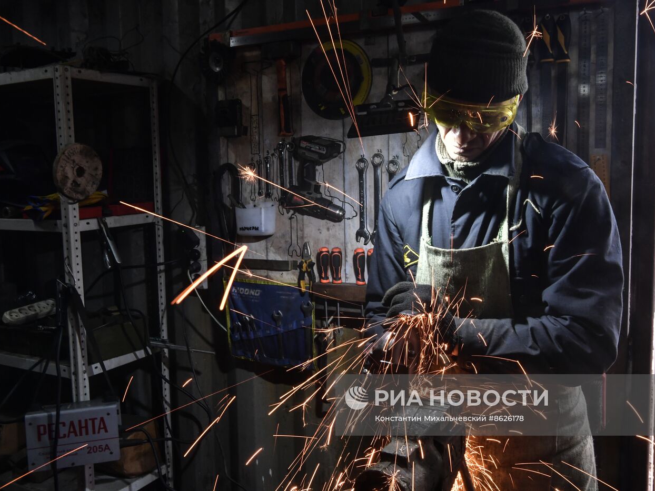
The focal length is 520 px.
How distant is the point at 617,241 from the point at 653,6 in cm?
72

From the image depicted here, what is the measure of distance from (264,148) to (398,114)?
0.63 m

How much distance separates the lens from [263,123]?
226 centimetres

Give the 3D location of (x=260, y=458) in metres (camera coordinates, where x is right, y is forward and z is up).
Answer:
(-0.32, 2.49, -1.01)

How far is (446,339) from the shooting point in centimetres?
179

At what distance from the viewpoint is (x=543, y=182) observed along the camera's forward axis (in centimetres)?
165

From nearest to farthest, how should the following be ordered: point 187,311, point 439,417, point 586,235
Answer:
point 439,417 < point 586,235 < point 187,311

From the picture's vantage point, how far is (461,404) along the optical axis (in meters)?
1.85

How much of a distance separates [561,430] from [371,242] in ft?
3.06

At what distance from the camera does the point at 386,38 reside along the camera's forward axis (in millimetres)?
1970

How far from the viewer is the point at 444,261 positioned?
1.79 m

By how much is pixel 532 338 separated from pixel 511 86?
806 millimetres

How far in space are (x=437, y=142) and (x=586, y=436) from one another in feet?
3.62

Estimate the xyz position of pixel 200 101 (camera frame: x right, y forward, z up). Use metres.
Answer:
(-0.59, 2.43, 0.66)

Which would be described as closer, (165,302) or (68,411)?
(68,411)

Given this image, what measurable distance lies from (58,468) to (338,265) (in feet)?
4.80

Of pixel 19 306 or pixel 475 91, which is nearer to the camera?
pixel 475 91

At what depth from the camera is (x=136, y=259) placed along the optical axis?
2677 mm

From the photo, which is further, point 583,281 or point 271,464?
point 271,464

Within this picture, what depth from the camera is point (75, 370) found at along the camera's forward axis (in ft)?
7.16

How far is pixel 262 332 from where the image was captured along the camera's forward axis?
91.6 inches

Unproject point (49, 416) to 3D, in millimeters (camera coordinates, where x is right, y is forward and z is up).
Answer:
(-1135, 2158, -698)

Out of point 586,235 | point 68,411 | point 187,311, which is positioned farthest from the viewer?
point 187,311
